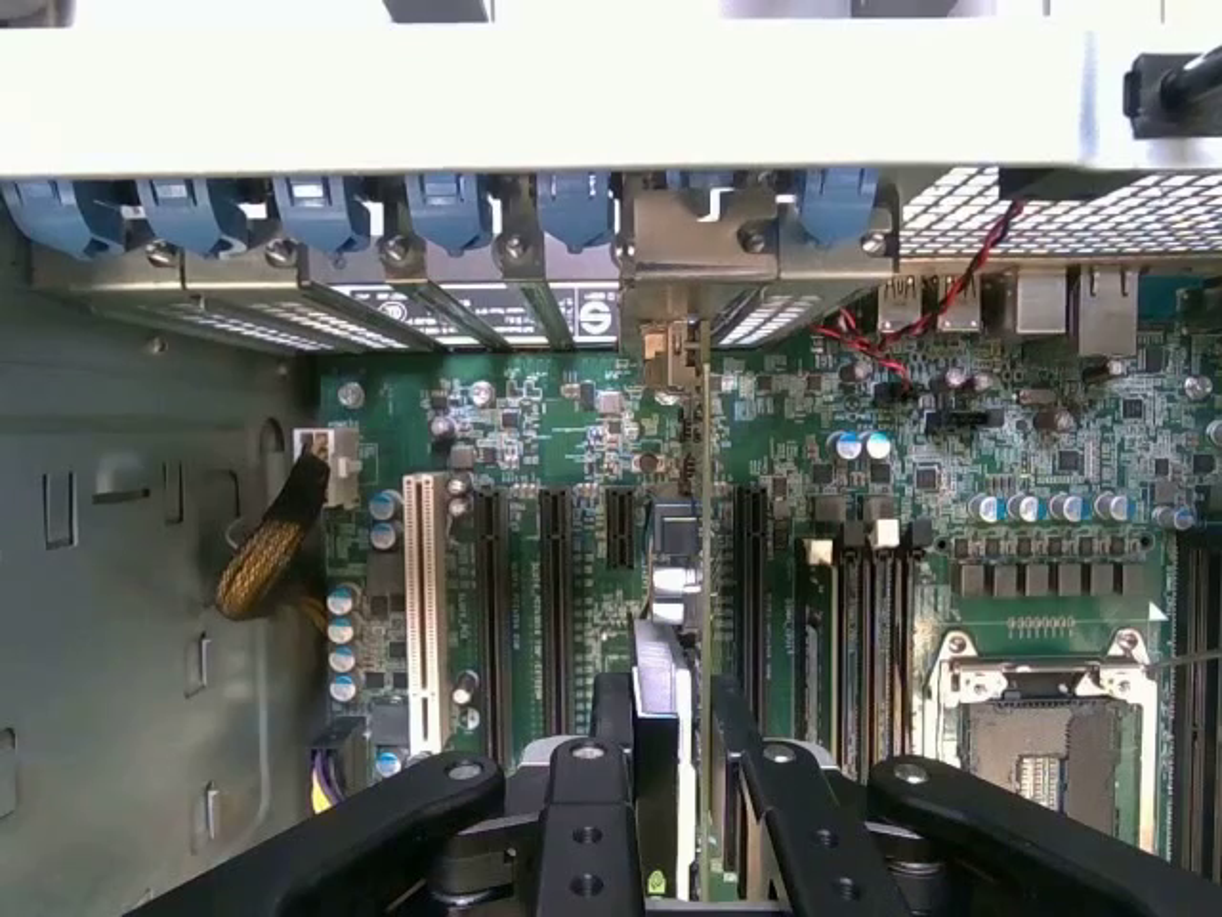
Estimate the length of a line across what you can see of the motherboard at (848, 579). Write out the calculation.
Physical size ~ 27.5 cm
Edges: (329, 579), (1180, 579)
Apparent size = 1180 - 329 = 851 px
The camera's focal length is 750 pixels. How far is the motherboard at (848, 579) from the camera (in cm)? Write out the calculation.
Distance from the camera = focal length * physical size / apparent size = 750 * 27.5 / 851 = 24.2 cm
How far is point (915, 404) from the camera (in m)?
0.24
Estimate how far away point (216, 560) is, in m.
0.19
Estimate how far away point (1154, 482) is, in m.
0.24
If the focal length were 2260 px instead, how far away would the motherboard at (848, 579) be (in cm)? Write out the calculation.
Distance from the camera = focal length * physical size / apparent size = 2260 * 27.5 / 851 = 73.0 cm
